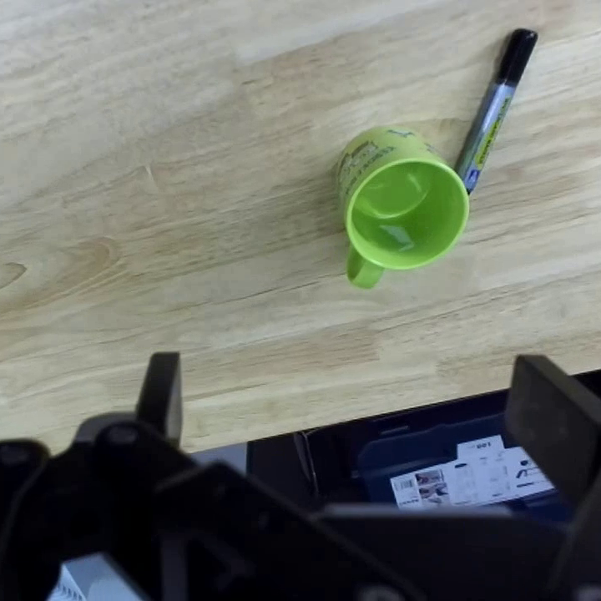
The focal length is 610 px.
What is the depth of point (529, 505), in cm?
100.8
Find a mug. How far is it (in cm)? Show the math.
Pixel: (403, 197)
Opposite edges: (395, 127), (411, 268)
Span in the image = √((411 − 395)² + (268 − 127)²) = 142 px
Real span ≈ 11.0 cm
Distance from the camera = focal length × real span / span in the image = 610 × 11.0 / 142 = 47.3 cm
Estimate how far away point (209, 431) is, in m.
0.67
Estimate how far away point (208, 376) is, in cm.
63.6
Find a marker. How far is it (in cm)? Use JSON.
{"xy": [522, 38], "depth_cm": 45.1}
